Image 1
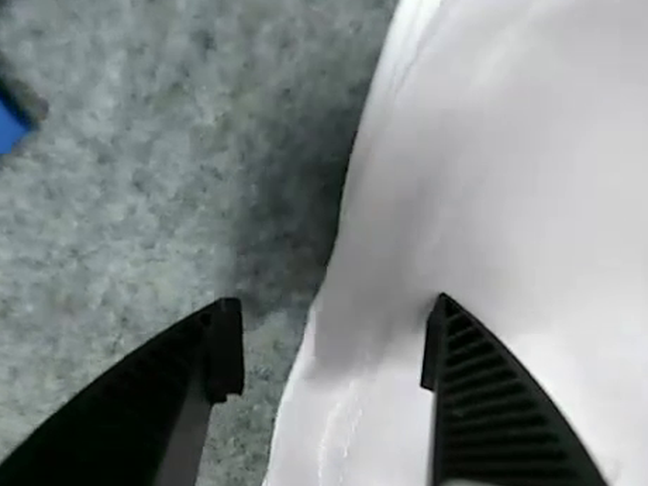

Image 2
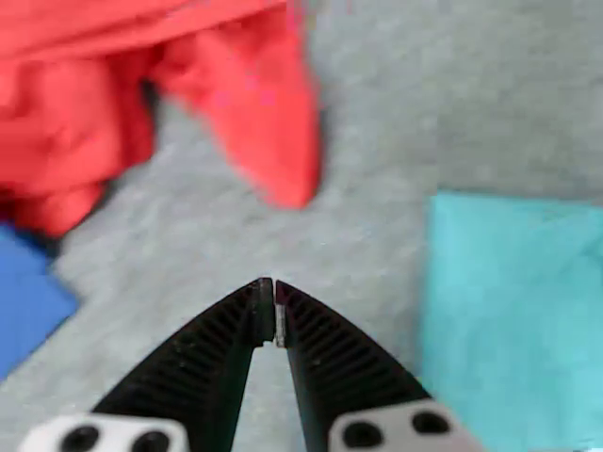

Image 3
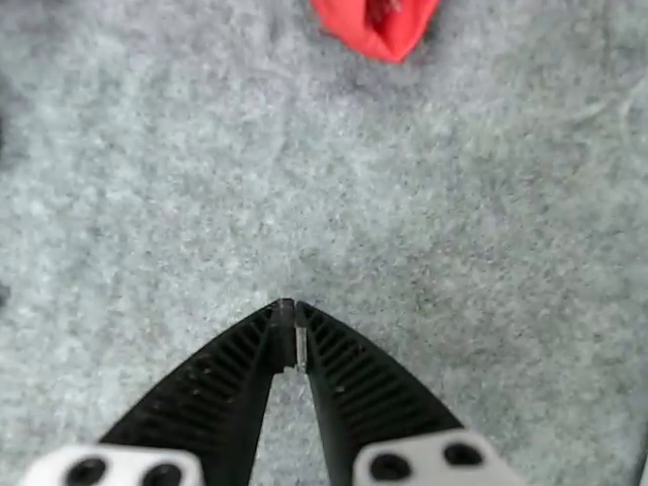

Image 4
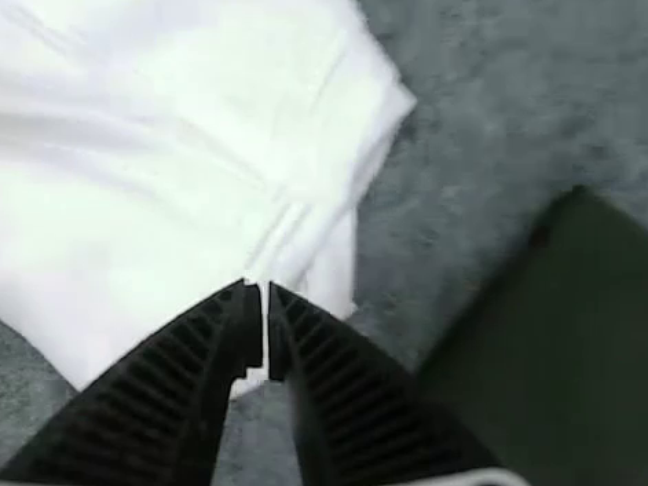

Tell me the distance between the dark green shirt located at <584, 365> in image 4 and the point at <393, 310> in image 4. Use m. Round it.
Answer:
0.07 meters
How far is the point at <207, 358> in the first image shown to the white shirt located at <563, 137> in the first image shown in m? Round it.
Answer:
0.07 meters
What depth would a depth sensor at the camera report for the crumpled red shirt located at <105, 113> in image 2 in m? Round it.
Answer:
0.19 meters
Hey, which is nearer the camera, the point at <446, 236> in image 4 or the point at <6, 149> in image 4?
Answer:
The point at <6, 149> in image 4
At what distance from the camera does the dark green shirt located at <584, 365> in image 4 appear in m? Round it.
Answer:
0.22 meters
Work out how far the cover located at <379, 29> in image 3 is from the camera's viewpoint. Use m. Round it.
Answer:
0.10 meters
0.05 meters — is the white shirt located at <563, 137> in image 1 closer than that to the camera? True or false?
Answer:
False
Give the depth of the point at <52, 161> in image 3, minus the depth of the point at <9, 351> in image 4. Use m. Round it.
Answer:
-0.07 meters
